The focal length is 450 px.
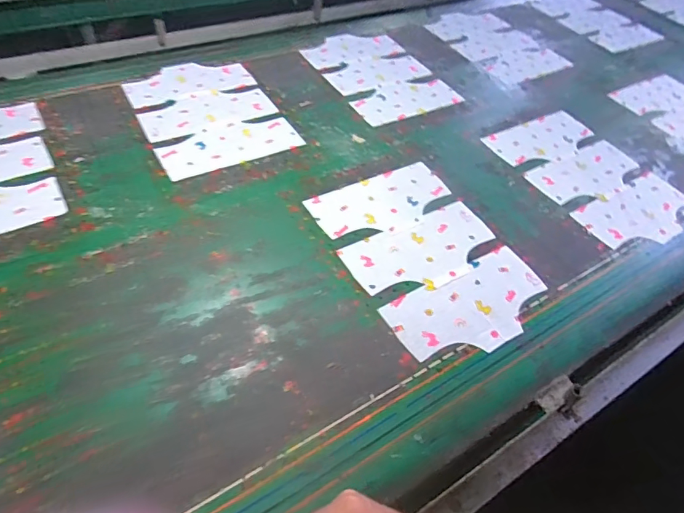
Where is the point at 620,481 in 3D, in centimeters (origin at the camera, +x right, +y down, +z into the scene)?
(107.8, 87.0, 172.8)

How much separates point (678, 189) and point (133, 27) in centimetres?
178.5

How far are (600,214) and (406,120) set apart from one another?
0.505 metres

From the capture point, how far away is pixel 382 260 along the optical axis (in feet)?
2.727

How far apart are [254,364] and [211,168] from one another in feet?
1.564

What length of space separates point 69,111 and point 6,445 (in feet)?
2.515

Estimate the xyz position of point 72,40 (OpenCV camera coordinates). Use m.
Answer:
(-0.933, -0.748, 1.544)

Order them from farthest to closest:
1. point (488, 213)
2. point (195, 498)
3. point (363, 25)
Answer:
point (363, 25), point (488, 213), point (195, 498)

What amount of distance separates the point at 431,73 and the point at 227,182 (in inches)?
29.05

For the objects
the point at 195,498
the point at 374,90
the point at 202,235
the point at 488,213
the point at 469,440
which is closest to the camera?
the point at 195,498

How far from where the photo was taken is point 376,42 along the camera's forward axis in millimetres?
1410

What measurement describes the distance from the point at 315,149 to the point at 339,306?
0.430m

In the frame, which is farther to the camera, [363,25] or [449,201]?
[363,25]

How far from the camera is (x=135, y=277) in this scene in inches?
29.73

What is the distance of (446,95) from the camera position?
49.17 inches

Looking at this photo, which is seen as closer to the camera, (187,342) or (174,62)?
(187,342)

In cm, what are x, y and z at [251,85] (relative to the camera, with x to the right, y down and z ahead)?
(-23.7, -44.9, 117.3)

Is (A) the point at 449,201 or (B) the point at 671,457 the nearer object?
(A) the point at 449,201

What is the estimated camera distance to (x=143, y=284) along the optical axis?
74.8 cm

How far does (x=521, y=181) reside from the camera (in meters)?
1.036

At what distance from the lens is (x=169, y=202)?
0.876 meters

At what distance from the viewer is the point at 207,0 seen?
1.705 meters

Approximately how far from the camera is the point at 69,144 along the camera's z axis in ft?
3.141
